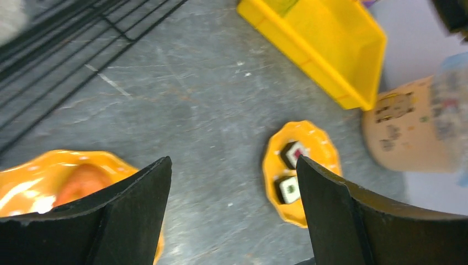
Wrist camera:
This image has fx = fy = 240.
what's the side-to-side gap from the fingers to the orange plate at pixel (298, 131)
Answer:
Seen from the wrist camera, the orange plate at pixel (298, 131) is offset from the fingertips by 4.8 in to the right.
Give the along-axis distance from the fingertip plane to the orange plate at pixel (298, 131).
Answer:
Counting only the direction the gripper points, the orange plate at pixel (298, 131) is ahead of the jaw tips by 8.7 in.
